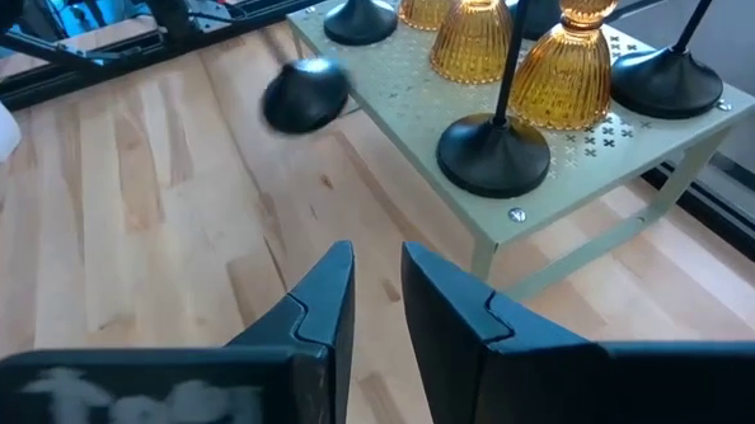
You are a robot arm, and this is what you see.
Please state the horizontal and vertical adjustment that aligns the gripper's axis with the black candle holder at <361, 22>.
2 millimetres to the right, 70 millimetres up
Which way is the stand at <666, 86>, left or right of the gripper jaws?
right
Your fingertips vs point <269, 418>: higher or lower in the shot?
higher
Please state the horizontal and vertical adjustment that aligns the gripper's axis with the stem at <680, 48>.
203 millimetres to the right, 51 millimetres up
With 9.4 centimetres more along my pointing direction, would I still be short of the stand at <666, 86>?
yes
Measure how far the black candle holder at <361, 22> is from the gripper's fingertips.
307 millimetres
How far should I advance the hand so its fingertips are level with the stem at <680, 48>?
182 millimetres
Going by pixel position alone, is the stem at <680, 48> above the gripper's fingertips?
yes
